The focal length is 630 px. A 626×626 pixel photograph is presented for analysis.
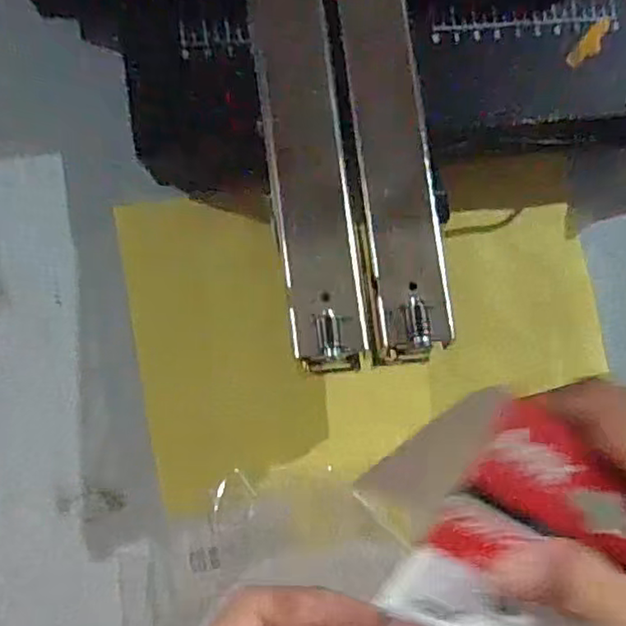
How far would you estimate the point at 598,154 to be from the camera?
323 mm

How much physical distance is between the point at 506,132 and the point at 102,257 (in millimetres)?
213

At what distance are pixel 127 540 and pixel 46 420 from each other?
0.232 feet

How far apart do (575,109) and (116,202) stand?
0.24 meters

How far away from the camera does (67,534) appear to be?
320 millimetres

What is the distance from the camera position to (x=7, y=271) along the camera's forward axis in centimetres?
34.2

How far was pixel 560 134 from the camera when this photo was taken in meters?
0.32

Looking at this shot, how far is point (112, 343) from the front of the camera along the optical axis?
0.33m

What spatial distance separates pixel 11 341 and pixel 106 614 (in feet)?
0.47

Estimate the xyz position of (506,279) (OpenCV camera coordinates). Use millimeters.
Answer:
(106, -17, 329)

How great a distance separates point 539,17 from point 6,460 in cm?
33.5

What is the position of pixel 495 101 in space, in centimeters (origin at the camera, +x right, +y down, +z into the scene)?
(9.5, -10.4, 31.9)

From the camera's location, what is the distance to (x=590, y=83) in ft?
1.02

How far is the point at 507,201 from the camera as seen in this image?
336mm

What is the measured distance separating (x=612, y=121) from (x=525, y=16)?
0.07 meters

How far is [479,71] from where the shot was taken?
31.4 centimetres

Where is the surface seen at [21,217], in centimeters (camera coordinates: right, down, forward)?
(-13.9, -4.5, 34.7)

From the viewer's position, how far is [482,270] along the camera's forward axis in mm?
329
